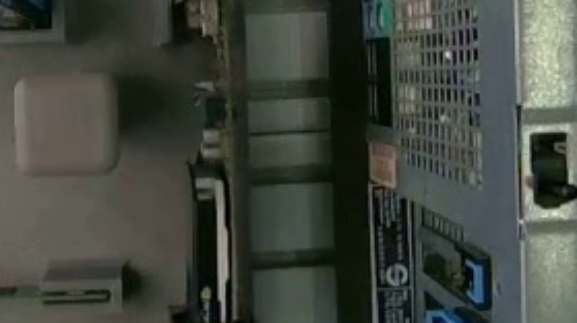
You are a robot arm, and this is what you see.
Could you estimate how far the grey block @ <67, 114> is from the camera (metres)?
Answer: 0.232 metres.
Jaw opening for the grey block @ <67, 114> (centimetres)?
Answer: 2.9 centimetres.
